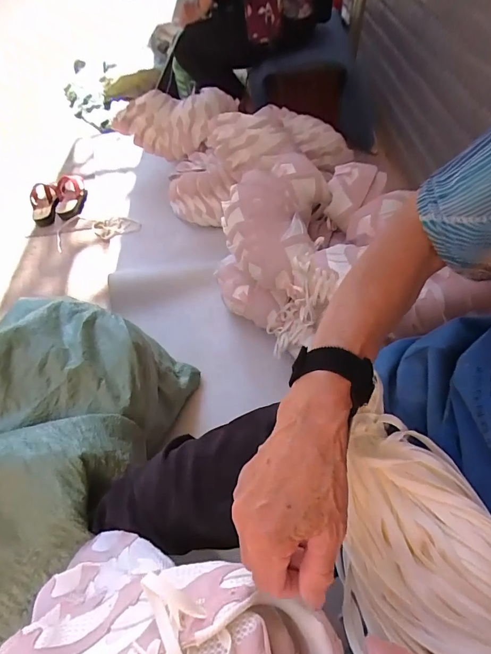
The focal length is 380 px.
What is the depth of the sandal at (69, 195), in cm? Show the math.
Opposite edges: (66, 175), (66, 221)
Physical span ≈ 16.4 cm
Span in the image = 221 − 175 = 46 px
Distance = focal length × physical span / span in the image = 380 × 16.4 / 46 = 135.5 cm
